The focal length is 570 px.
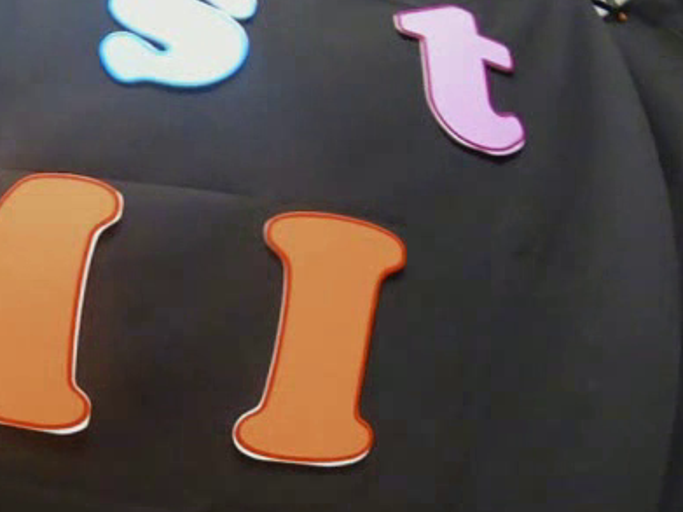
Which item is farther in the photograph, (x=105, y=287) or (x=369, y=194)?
(x=369, y=194)

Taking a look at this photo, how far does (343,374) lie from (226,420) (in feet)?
0.451

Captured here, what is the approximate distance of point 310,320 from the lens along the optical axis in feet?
1.944

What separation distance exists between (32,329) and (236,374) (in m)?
0.219

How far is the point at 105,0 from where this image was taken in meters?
0.630

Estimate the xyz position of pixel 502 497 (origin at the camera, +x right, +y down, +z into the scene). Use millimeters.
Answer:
(233, 319, 637)

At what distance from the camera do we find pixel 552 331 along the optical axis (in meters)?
0.706

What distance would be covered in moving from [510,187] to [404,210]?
7.05 inches

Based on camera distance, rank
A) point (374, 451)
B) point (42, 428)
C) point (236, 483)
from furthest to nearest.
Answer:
point (374, 451), point (236, 483), point (42, 428)

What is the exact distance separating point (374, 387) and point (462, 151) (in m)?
0.356

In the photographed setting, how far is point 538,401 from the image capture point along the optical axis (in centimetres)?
67.8

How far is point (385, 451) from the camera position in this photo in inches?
23.42

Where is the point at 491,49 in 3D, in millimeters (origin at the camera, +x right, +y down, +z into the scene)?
(263, -353, 789)

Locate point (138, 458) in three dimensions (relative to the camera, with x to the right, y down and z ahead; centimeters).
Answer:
(-19.7, 23.4, 50.4)

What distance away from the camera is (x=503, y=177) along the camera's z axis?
73.2cm

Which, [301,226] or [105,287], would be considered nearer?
[105,287]

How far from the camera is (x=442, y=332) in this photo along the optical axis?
64.7 centimetres

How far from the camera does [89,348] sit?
508mm

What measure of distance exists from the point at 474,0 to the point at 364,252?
0.553 metres

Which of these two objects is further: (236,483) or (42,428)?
(236,483)

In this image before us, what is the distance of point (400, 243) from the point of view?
65.2 cm

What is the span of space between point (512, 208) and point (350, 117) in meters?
0.247

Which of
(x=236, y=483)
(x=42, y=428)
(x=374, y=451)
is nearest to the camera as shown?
(x=42, y=428)
